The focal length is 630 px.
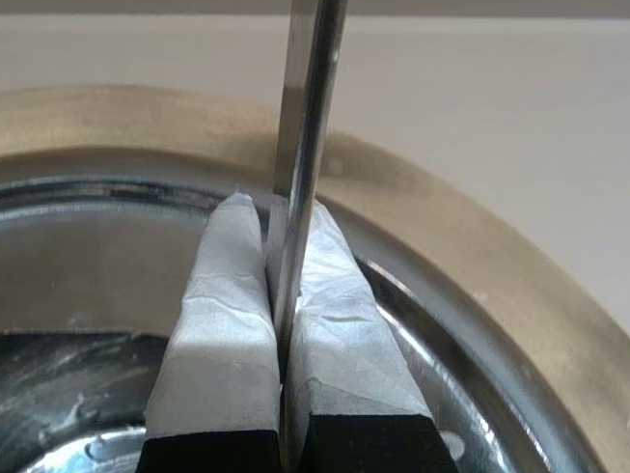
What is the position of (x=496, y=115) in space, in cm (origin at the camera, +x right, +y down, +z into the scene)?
(6.4, -4.3, 24.0)

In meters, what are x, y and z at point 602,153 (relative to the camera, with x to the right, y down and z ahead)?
(0.098, -0.029, 0.238)

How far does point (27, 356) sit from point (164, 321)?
3.7 cm

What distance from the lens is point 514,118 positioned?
0.241 meters

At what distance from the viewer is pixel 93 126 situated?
0.641 ft

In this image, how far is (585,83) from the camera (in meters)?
0.256

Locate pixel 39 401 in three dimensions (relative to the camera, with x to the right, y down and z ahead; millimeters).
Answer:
(-69, 41, 146)

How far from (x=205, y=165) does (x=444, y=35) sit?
12.0cm

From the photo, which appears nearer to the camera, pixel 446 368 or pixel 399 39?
pixel 446 368

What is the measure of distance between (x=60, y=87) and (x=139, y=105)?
2.8 cm

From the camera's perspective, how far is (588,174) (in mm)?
231

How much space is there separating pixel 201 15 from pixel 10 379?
16.0 centimetres

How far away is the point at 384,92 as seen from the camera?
238mm

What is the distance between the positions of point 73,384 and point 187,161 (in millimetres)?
78

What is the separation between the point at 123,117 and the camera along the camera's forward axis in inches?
7.86

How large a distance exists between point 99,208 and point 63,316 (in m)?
0.037

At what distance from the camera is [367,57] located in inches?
9.71

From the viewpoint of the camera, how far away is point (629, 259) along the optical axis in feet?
0.698

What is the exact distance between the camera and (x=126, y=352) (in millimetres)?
157

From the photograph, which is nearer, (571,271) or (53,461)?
(53,461)

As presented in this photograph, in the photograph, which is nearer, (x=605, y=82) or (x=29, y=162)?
(x=29, y=162)
